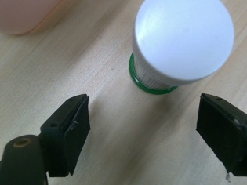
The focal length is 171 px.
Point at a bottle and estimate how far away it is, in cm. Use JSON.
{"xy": [180, 43], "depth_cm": 6.5}
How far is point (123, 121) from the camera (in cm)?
11.7
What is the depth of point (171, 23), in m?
0.066
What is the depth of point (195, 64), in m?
0.065
